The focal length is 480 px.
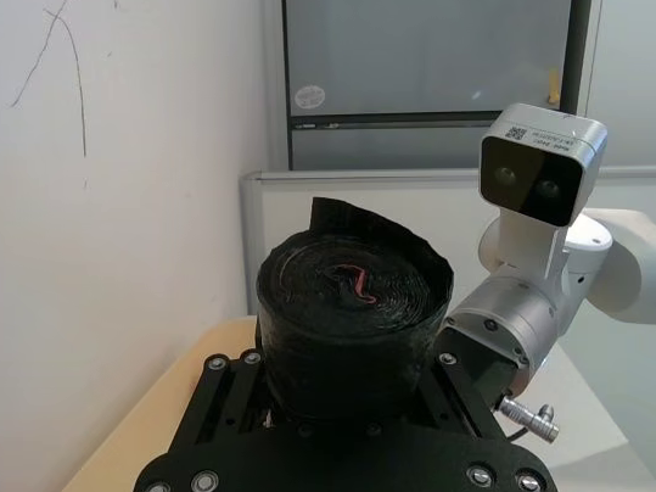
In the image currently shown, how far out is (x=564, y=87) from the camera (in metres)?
1.01

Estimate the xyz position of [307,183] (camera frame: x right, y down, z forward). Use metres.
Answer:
(-0.038, -0.113, 0.870)

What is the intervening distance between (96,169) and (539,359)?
383 mm

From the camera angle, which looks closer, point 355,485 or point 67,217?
point 355,485

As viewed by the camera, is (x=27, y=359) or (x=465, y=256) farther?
(x=465, y=256)

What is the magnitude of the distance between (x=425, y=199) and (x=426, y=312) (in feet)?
2.54

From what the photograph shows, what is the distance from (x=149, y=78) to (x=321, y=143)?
2.030 ft

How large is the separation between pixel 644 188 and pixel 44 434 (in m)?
0.95

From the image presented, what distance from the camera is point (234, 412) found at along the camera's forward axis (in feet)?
0.45

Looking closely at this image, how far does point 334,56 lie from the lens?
1059 millimetres

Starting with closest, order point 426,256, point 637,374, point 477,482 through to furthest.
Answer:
point 477,482 < point 426,256 < point 637,374

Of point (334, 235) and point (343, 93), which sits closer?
point (334, 235)

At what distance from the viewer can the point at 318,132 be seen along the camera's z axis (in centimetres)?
110.1

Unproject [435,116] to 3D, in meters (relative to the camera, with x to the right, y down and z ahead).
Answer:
(0.238, -0.288, 1.077)

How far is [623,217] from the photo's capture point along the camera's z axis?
0.36m

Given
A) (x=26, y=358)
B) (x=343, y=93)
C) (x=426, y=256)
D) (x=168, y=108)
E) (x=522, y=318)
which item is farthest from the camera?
(x=343, y=93)

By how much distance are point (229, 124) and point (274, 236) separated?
22.3cm

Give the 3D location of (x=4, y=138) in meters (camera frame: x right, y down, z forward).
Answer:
(-0.217, -0.072, 0.314)

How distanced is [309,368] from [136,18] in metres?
0.49

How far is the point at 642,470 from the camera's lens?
0.46m

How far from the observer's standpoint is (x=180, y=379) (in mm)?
521

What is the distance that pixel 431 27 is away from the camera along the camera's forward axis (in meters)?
1.03

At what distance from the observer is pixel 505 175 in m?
0.21
